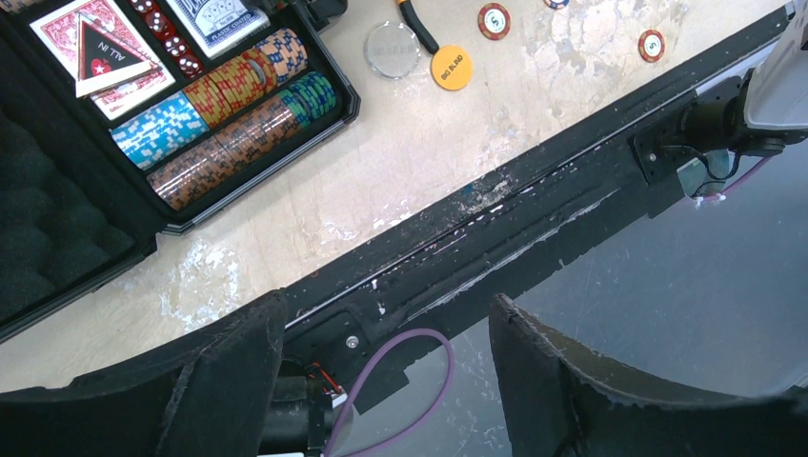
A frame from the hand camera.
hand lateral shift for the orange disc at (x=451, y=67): right 2 inches
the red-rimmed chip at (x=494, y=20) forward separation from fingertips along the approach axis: 16 inches
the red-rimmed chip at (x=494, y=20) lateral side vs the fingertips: right
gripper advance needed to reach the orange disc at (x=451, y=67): 14 inches
